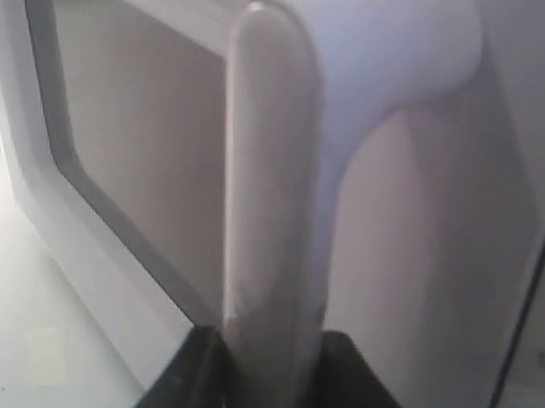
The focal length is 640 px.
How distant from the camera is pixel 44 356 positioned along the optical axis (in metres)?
0.306

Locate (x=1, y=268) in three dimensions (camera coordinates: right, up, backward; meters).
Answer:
(-0.152, -0.036, -0.360)

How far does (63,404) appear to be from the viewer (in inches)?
11.16

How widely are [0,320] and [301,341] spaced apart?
26.8 cm

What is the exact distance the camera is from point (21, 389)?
29.0 centimetres

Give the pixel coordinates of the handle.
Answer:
[272,186]

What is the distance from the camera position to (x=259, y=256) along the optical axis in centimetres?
9.8

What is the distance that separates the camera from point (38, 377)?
296 mm

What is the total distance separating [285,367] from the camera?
0.105m

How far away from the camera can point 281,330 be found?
102 millimetres

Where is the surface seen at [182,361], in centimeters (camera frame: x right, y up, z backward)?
(-1.4, -2.5, -10.0)

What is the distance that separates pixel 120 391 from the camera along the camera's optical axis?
0.950ft
